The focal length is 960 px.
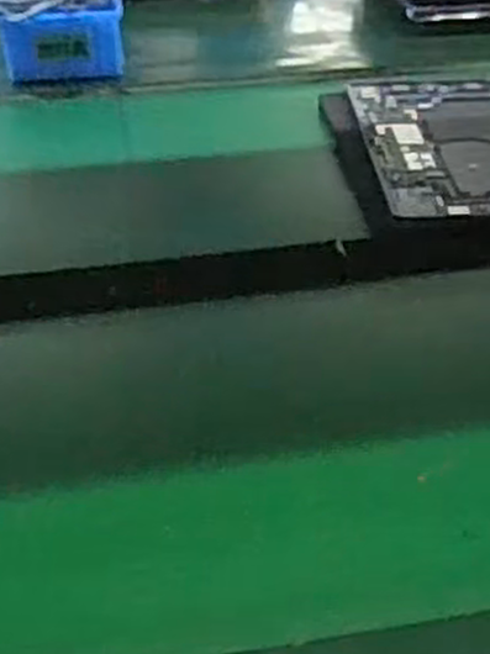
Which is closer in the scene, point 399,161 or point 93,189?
point 399,161

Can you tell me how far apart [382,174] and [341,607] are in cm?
41.2

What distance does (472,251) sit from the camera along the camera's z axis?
0.765m

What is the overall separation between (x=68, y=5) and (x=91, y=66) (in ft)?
0.206

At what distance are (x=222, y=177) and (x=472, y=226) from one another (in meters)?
0.287

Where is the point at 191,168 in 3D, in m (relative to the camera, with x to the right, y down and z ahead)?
(-0.051, -0.156, 0.961)

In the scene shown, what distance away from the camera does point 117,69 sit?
0.960 metres

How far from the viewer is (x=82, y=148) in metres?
0.989

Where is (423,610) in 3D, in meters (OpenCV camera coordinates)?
(0.092, 0.146, 0.484)

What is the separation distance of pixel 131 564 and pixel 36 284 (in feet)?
1.077

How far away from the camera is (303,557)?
524 mm

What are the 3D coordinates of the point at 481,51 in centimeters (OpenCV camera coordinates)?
(29.6, -34.3, 119.0)

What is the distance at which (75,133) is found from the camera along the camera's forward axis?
3.253 feet

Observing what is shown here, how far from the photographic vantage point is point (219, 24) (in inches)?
48.67

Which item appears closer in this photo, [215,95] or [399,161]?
[399,161]

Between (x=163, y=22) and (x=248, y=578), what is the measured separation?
85.3cm

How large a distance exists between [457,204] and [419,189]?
3.5 cm

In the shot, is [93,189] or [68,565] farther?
[93,189]

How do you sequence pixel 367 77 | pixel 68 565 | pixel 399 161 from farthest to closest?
pixel 367 77, pixel 399 161, pixel 68 565

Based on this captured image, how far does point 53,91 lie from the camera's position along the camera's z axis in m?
0.996

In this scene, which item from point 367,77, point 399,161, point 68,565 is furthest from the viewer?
point 367,77

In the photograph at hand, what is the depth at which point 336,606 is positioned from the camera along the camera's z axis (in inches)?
19.28

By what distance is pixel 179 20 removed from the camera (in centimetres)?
120.7
